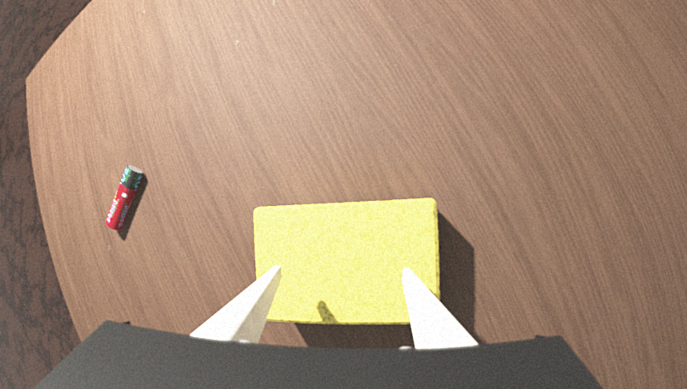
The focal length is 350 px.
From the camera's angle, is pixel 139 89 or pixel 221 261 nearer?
pixel 221 261

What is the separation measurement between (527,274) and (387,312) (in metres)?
0.088

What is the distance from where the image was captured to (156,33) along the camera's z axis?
0.818 feet

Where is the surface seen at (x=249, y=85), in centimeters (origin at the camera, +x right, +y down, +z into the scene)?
(-6.3, -7.4, 22.5)

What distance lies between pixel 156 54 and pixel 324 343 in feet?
0.837

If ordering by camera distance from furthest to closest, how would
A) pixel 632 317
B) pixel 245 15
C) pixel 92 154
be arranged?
pixel 92 154, pixel 245 15, pixel 632 317

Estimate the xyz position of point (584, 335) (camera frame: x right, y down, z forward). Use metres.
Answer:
(0.149, 0.087, 0.169)

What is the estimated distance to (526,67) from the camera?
0.617 feet

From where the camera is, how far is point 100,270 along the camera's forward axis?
0.246 meters

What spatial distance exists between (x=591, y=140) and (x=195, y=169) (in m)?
0.260

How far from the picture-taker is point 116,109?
0.828 ft

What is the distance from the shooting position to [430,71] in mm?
201

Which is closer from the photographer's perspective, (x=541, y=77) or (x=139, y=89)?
(x=541, y=77)

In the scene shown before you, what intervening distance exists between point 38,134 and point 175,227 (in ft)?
0.788

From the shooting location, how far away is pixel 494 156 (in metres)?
0.190

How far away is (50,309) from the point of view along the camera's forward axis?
1.440 metres

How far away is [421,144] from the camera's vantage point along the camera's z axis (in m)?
0.199
